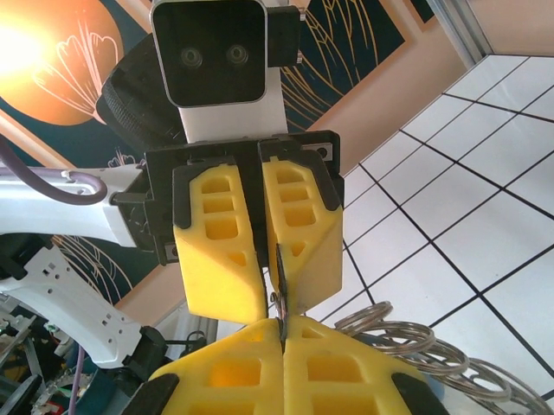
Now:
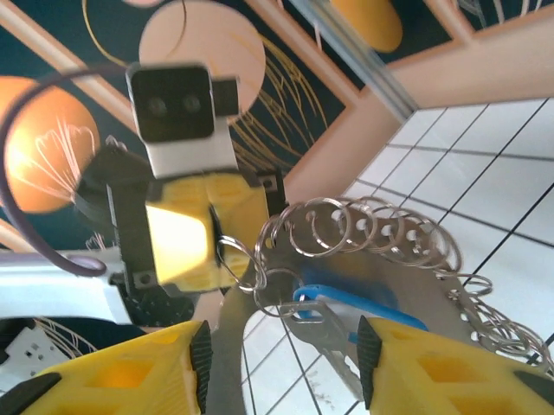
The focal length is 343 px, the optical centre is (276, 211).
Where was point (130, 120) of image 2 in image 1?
hidden
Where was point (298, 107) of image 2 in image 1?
[348, 36]
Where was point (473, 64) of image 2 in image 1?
out of view
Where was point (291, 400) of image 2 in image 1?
hidden
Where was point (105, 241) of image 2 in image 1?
[127, 160]
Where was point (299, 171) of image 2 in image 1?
[336, 113]
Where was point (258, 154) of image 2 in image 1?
[294, 87]
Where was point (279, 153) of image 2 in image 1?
[318, 89]
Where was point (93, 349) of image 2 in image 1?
[113, 264]
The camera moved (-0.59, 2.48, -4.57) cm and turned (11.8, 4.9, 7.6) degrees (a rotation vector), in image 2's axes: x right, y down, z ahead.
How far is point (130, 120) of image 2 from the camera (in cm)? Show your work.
Match in image 1: hidden, so can't triangulate
Depth ≈ 69.0 cm
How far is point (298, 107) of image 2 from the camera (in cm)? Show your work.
Match in image 1: (348, 36)
Lens distortion: small
Corrected for the turn = (348, 36) rotated by (-11.8, -4.9, -7.6) degrees = (296, 114)
Shift in y = 114 - 107 = 7 px, too small to triangulate
Depth ≈ 75.4 cm
